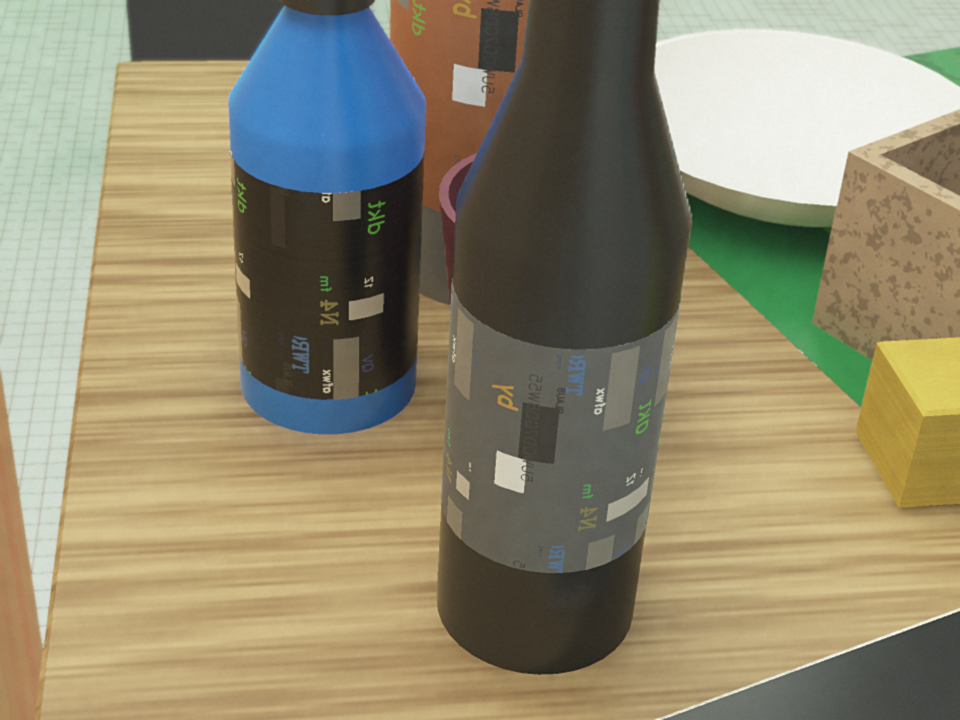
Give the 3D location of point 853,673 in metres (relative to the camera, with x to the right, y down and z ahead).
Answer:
(0.107, 0.090, 0.455)

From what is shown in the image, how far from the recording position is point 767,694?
0.45 meters

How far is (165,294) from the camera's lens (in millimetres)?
610

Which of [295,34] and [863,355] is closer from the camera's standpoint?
[295,34]

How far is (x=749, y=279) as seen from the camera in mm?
641

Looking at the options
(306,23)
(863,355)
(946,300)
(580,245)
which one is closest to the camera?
(580,245)

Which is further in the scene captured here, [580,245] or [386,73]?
[386,73]

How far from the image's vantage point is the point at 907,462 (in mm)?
518

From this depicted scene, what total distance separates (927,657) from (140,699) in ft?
0.74

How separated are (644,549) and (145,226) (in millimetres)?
265

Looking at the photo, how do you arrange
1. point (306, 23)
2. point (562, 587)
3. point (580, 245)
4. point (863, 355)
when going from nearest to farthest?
point (580, 245) → point (562, 587) → point (306, 23) → point (863, 355)

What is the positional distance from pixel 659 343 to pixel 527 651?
10.5cm

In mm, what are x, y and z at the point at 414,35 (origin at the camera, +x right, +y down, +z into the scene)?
(-23, -115, 563)

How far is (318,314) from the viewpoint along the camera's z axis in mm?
516

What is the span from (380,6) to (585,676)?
8.941 feet

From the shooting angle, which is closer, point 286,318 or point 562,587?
point 562,587

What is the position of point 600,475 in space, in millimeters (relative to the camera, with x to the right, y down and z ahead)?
(32, 30, 419)

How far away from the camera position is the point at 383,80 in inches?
19.19

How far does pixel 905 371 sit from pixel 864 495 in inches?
1.76

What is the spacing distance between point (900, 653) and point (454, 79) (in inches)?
9.72

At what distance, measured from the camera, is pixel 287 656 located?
18.11 inches

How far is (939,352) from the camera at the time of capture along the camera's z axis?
53.2 cm

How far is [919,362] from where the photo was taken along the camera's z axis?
1.727ft
